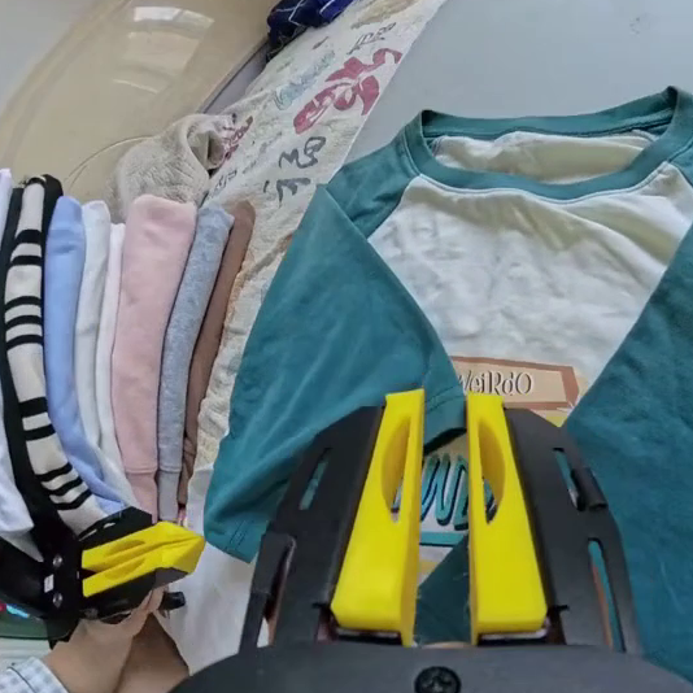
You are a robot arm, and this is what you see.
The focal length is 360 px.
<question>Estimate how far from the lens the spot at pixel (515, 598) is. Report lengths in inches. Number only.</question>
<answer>2.0</answer>
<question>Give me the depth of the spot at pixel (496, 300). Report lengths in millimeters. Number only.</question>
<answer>208</answer>
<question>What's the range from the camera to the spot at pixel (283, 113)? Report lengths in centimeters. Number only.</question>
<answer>65.9</answer>
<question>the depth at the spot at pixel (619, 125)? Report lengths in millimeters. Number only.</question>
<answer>185</answer>
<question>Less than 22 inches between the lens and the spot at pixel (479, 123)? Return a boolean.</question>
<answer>true</answer>
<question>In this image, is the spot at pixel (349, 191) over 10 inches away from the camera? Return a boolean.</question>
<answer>true</answer>
